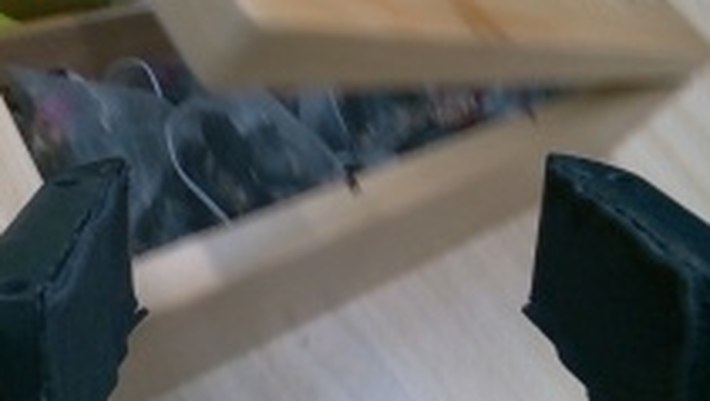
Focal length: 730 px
> which one is more distant pixel (220, 133) or pixel (684, 385)
pixel (220, 133)
> camera to pixel (146, 42) longer than camera to pixel (193, 217)? Reply YES or NO.
YES
> Hey, which is nearer the camera, pixel (227, 342) or pixel (590, 133)?
pixel (227, 342)
